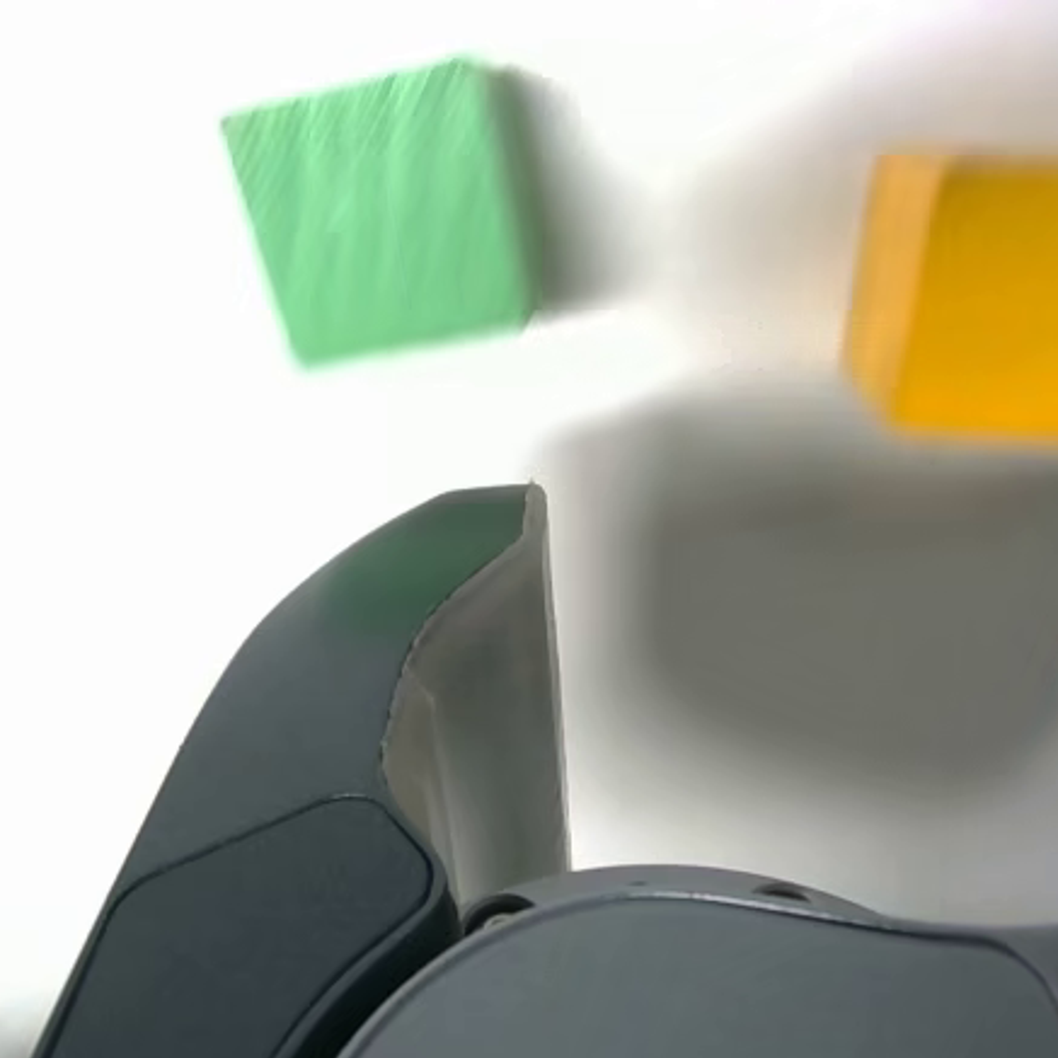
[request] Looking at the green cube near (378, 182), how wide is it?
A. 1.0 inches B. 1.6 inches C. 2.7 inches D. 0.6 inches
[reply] B
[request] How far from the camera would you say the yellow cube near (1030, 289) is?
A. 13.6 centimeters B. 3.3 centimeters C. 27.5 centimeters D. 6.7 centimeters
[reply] A
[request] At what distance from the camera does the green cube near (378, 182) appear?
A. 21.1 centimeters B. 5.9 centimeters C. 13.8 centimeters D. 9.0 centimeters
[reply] C
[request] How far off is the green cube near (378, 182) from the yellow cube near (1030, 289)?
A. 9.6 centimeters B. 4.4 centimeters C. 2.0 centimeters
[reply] A
